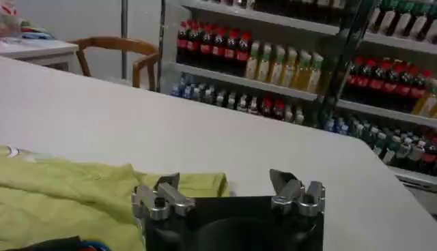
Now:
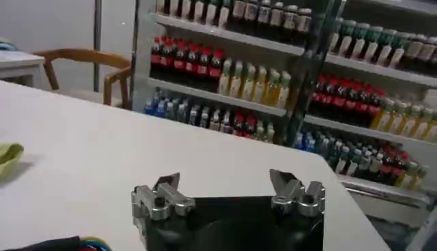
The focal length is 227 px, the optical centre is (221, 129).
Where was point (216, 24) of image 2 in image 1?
[244, 5]
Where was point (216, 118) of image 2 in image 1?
[243, 103]
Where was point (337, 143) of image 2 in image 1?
[373, 129]
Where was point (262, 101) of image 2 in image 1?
[292, 86]
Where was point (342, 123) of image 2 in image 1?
[379, 108]
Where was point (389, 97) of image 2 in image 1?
[435, 78]
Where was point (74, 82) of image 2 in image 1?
[104, 69]
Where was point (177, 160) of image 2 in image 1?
[212, 143]
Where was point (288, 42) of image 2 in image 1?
[322, 21]
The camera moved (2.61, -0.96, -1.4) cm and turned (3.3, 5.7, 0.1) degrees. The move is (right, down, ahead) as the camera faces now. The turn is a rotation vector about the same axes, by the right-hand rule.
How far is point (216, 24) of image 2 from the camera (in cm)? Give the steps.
Match in image 1: (244, 5)
Lens distortion: small
Corrected for the turn = (244, 5) rotated by (-3.3, -5.7, -0.1) degrees = (221, 22)
Parallax in x = 221 - 216 = 5 px, too small to triangulate
Depth: about 128.6 cm
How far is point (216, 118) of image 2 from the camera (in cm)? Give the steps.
Match in image 1: (243, 103)
Lens distortion: small
Corrected for the turn = (243, 103) rotated by (-3.3, -5.7, -0.1) degrees = (220, 116)
Parallax in x = 220 - 216 = 4 px, too small to triangulate
Depth: about 141.5 cm
